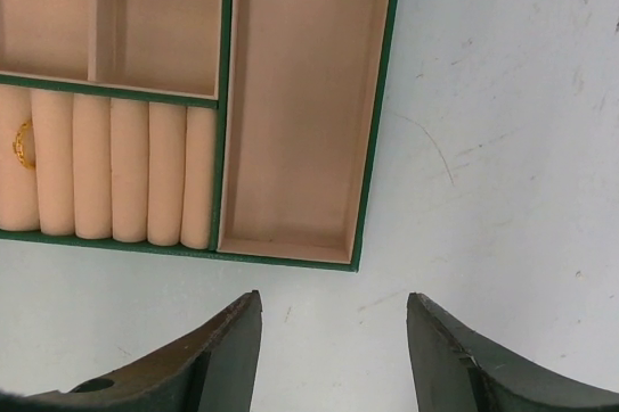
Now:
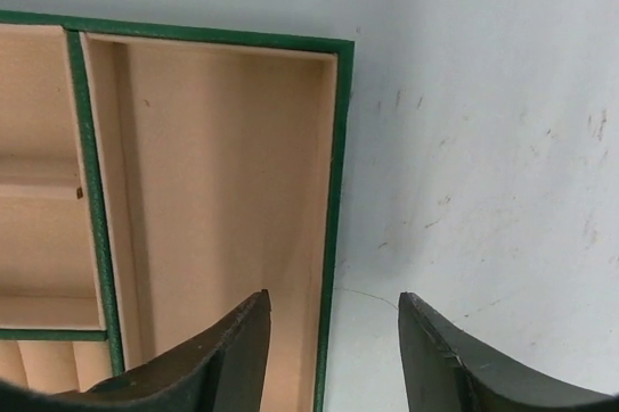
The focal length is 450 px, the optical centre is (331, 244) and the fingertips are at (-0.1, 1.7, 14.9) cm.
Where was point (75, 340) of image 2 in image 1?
[192, 106]
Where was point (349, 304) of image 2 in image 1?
[391, 125]
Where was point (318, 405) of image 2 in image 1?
[363, 207]
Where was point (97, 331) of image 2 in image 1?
[211, 100]
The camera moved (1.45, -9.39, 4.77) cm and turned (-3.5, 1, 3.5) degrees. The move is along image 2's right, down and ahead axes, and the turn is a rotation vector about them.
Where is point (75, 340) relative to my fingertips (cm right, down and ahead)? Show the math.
Same point in image 1: (192, 106)
Lens distortion: small
Without the rotation = (192, 106) rotated by (3.5, -1, -3.5) degrees = (171, 84)
Parallax in y = 84 - 340 = -256 px
Pixels from centre = 84 - 244 = -160 px
Depth = (focal length * move down - pixels from centre * move ahead) / parallax = (450 * (-9.39) - (-160) * 4.77) / (-256) = (-4225.5 - (-763.2)) / (-256) = -3462.3 / (-256) = 13.5 cm
Right of the camera = (x - centre x) * depth / focal length = (75 - 331) * 13.5 / 450 = -7.7 cm
Down from the camera = (y - centre y) * depth / focal length = (340 - 244) * 13.5 / 450 = 2.9 cm
From the fingertips = (right, down, depth) - fingertips = (-7.7, 2.9, 13.5) - (-0.1, 1.7, 14.9) = (-7.6, 1.2, -1.4) cm
Between the fingers? no
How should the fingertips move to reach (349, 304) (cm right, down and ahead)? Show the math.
Same point in image 1: (391, 125)
Lens distortion: small
Without the rotation = (391, 125) rotated by (3.5, -1, -3.5) degrees = (376, 92)
Parallax in y = 92 - 304 = -212 px
Pixels from centre = 92 - 244 = -152 px
Depth = (focal length * move down - pixels from centre * move ahead) / parallax = (450 * (-9.39) - (-152) * 4.77) / (-212) = (-4225.5 - (-725.04)) / (-212) = -3500.46 / (-212) = 16.5 cm
Right of the camera = (x - centre x) * depth / focal length = (349 - 331) * 16.5 / 450 = 0.7 cm
Down from the camera = (y - centre y) * depth / focal length = (304 - 244) * 16.5 / 450 = 2.2 cm
From the fingertips = (right, down, depth) - fingertips = (0.7, 2.2, 16.5) - (-0.1, 1.7, 14.9) = (0.8, 0.5, 1.6) cm
Between the fingers? maybe
